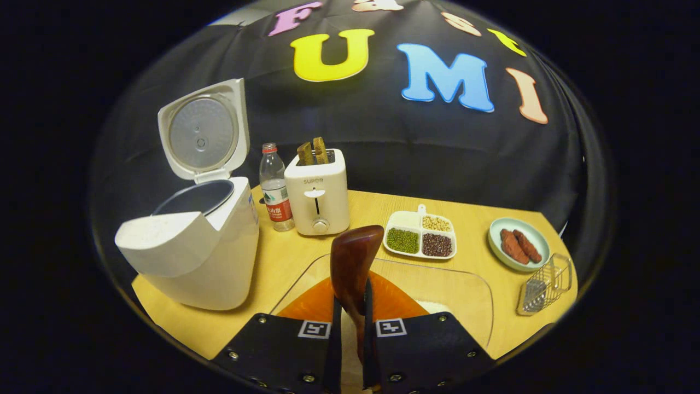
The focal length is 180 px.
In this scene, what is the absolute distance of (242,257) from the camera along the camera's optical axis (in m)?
0.224

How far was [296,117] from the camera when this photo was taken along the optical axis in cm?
54.8

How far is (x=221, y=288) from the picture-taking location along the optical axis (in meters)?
0.153

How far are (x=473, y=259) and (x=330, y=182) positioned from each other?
325mm

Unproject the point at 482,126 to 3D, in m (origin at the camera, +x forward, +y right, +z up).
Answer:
(0.399, 0.426, 0.272)

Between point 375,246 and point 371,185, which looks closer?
point 375,246

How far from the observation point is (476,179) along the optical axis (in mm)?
481

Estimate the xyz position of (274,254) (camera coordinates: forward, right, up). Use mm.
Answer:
(321, -155, -125)

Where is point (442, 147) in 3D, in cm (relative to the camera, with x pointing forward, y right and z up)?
(47.9, 29.1, 19.2)

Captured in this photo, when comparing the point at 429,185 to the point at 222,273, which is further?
the point at 429,185

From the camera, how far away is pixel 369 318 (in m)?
0.074

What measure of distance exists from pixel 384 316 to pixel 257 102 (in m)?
0.815

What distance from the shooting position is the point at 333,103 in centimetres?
49.8

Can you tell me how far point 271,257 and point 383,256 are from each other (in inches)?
8.71

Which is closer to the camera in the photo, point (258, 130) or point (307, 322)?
point (307, 322)

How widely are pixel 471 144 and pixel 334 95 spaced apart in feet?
1.585

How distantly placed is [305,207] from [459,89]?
1.969ft

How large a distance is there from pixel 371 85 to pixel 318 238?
1.746 ft

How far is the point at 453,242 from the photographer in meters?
0.306

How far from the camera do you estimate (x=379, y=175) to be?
582 millimetres

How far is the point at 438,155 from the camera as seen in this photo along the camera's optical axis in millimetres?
495

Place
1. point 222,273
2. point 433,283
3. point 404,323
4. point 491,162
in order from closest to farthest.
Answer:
1. point 404,323
2. point 222,273
3. point 433,283
4. point 491,162

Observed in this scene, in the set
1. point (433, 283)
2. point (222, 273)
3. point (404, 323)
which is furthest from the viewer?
point (433, 283)
